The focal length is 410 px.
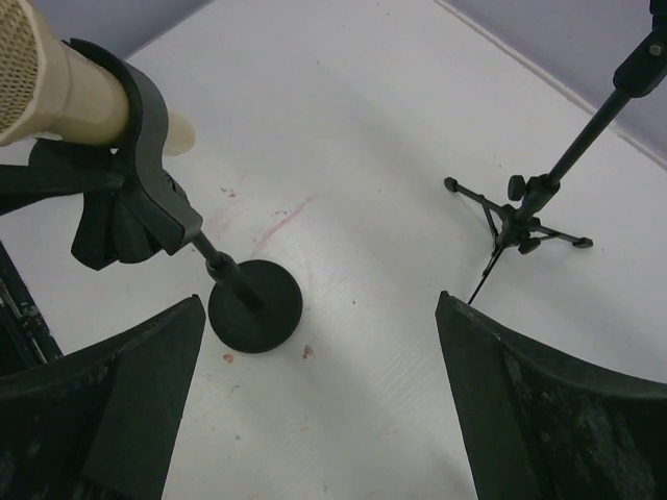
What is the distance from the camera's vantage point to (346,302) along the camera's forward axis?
18.89 inches

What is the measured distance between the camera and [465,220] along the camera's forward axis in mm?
498

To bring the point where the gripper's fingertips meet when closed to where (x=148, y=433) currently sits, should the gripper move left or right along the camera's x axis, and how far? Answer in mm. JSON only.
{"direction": "left", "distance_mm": 43}

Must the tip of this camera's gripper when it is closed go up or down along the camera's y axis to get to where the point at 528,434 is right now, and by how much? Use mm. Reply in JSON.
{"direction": "down", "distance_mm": 17}

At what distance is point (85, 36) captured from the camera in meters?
0.623

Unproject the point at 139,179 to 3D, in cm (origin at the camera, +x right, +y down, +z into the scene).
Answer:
(-11.0, -4.0, 22.6)

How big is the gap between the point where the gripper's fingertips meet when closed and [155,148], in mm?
158

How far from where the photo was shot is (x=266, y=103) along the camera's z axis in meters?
0.584

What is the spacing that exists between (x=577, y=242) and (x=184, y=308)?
0.462 m

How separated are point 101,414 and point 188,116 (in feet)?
1.907

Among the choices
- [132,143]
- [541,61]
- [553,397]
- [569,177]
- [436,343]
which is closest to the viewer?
[553,397]

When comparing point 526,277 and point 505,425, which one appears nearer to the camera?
point 505,425

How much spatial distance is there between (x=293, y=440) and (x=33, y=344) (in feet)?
1.145

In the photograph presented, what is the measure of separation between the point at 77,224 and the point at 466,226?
513 millimetres

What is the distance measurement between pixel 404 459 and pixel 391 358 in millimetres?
103

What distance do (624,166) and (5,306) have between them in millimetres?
805

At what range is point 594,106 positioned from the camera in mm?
531

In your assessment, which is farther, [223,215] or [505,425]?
[223,215]

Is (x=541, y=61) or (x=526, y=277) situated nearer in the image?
(x=526, y=277)

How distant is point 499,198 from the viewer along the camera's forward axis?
0.503 m

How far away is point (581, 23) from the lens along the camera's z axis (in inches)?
18.90

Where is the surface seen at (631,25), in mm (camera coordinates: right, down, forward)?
(319, -246, 439)

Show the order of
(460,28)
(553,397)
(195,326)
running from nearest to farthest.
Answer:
(553,397) < (195,326) < (460,28)

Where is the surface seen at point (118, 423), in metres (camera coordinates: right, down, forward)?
(-0.049, 0.038, 0.091)

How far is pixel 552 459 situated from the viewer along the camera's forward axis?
0.236ft

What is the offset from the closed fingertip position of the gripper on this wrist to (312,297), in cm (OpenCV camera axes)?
(-2.3, 3.4, 33.7)

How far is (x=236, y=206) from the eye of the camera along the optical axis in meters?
0.535
